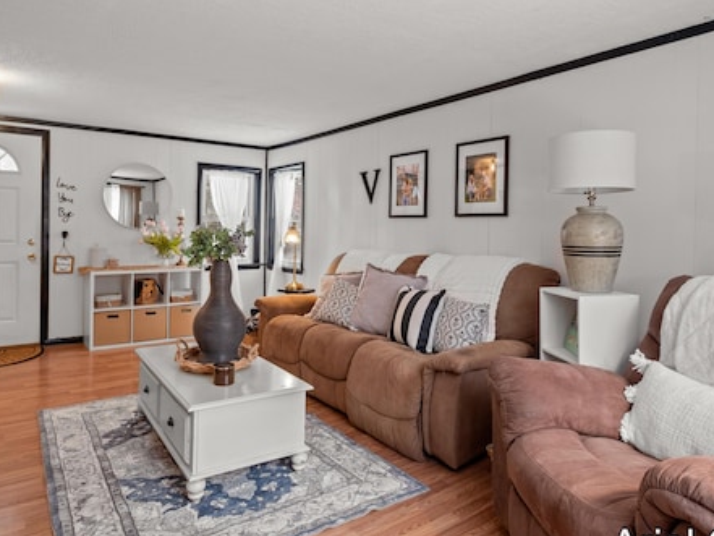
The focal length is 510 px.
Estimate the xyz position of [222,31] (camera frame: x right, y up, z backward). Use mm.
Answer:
(-685, 1205, -2537)

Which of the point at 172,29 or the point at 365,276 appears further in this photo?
the point at 365,276

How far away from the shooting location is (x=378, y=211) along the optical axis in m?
4.60

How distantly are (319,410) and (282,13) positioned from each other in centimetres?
241

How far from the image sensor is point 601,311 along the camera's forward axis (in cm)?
245

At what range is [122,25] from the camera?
8.07ft

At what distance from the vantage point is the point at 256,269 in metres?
6.36

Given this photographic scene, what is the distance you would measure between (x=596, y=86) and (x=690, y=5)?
68 cm

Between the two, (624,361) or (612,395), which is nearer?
(612,395)

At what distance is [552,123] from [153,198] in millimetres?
4188

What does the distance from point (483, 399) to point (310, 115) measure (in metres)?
2.89

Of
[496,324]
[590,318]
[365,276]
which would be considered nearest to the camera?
[590,318]

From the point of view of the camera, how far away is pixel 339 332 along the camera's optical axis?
342 cm

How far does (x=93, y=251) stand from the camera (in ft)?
16.6

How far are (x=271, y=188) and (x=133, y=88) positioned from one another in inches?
107

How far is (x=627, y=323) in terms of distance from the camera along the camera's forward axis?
8.27ft

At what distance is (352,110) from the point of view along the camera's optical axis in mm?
4285

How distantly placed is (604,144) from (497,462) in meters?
1.47

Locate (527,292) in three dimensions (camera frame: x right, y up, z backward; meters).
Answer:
(1.00, -0.14, -3.07)

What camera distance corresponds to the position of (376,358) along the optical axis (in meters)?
2.94

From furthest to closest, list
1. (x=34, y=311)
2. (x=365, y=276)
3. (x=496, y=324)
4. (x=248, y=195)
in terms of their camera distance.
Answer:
(x=248, y=195) > (x=34, y=311) > (x=365, y=276) > (x=496, y=324)

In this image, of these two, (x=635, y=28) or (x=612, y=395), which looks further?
(x=635, y=28)

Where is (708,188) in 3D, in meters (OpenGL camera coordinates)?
(1.67, 0.38, -2.47)
